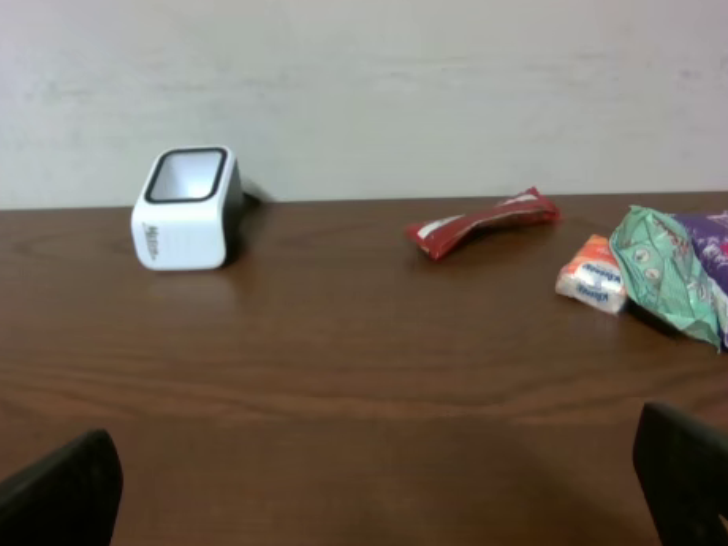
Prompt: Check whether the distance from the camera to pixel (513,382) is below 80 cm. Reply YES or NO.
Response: YES

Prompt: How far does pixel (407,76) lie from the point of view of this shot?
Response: Approximately 54.6 cm.

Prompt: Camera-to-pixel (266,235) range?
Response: 55.6 cm, roughly.

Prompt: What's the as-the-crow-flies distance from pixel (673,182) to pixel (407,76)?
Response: Estimated: 32.6 cm.

